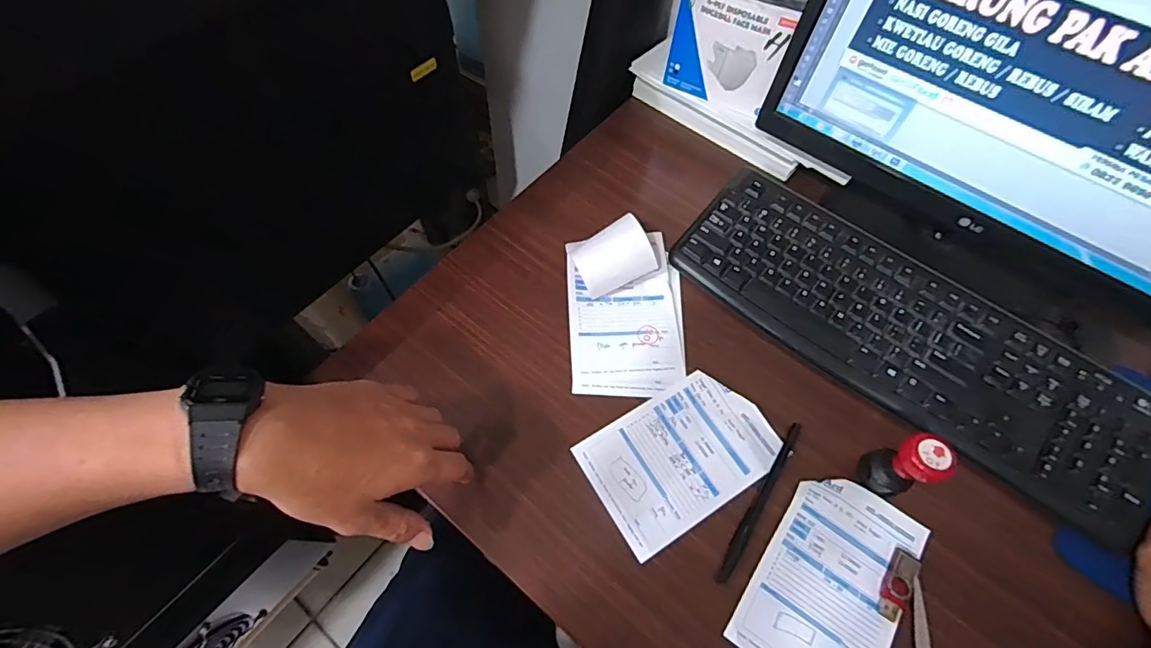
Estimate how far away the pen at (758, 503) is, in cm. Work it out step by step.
Edges: (799, 423), (719, 582)
Real size across the line of sight ≈ 14.8 cm
Apparent size = √((799 − 719)² + (582 − 423)²) = 178 px
Focal length ≈ 500 px
Depth = focal length × real size / apparent size = 500 × 14.8 / 178 = 41.6 cm
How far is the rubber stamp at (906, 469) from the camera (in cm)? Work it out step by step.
Edges: (856, 481), (952, 449)
Real size across the line of sight ≈ 8.0 cm
Apparent size = √((952 − 856)² + (481 − 449)²) = 101 px
Depth = focal length × real size / apparent size = 500 × 8.0 / 101 = 39.6 cm
